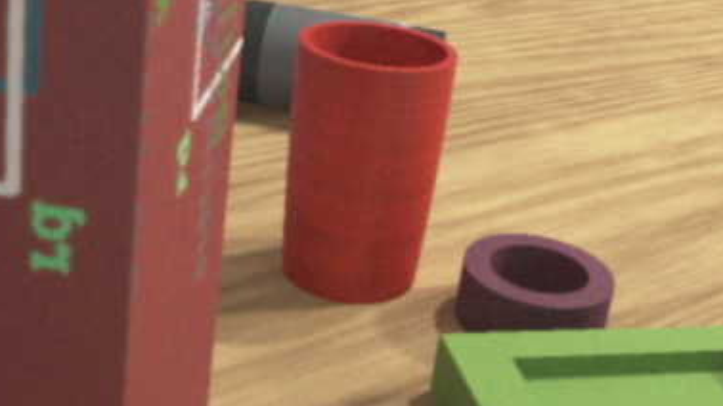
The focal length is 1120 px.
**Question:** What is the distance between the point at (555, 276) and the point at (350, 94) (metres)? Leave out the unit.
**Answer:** 0.10

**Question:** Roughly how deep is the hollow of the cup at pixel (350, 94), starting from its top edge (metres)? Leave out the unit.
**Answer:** 0.07

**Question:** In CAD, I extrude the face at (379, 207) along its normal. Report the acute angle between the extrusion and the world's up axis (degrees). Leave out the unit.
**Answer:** 88

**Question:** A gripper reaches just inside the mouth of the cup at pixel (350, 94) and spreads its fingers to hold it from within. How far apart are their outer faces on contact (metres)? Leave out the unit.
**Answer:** 0.04

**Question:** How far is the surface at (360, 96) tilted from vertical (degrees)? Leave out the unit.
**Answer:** 0

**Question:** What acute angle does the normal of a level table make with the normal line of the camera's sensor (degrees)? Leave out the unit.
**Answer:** 65

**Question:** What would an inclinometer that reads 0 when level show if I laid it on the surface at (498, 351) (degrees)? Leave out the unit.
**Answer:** 0

